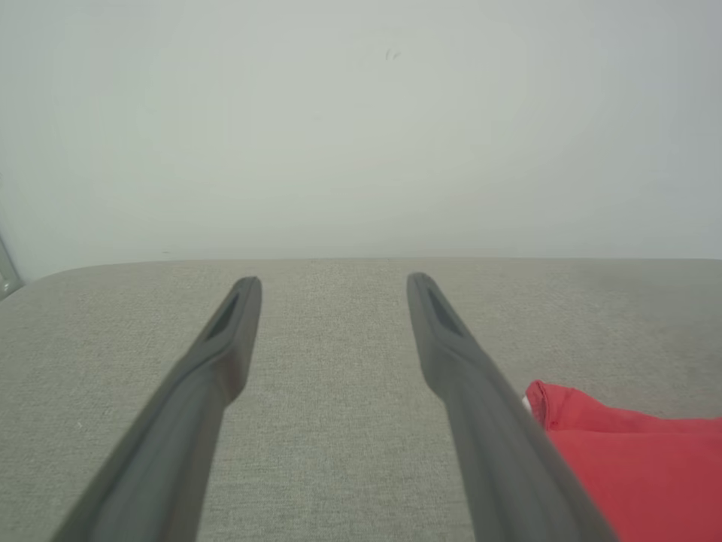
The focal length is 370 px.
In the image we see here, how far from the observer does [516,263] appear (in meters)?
0.51

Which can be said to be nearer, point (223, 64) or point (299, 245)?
point (223, 64)

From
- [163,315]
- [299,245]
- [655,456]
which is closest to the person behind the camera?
[655,456]

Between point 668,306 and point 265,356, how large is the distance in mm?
443

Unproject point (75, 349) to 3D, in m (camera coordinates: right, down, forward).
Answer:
(-0.257, 0.071, 0.323)

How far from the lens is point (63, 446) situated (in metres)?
0.24

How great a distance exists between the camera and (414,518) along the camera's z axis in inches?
8.59

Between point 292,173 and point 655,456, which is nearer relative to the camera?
point 655,456

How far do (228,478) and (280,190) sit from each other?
470 millimetres

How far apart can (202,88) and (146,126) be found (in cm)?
10.9

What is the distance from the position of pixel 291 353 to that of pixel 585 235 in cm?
63.8

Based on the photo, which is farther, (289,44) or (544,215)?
(544,215)

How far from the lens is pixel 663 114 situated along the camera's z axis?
60.5cm

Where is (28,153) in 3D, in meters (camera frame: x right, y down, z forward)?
(-0.529, -0.186, 0.552)

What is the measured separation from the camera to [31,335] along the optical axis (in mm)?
343

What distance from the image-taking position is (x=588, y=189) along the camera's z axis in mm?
661

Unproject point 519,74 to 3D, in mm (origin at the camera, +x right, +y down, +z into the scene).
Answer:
(242, -300, 556)

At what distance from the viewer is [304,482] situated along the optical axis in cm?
23.1

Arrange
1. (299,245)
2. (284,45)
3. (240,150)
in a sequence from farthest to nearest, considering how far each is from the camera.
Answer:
(299,245)
(240,150)
(284,45)

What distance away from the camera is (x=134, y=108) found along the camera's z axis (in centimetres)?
53.4

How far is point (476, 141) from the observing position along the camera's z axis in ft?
1.97

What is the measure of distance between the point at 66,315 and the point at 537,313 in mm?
490

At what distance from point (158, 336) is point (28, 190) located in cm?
47.7
